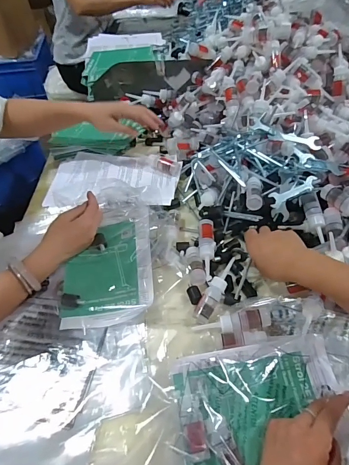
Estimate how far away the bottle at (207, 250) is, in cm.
55.4
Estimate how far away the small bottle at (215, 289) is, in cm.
51.9
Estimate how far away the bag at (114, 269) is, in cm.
56.5
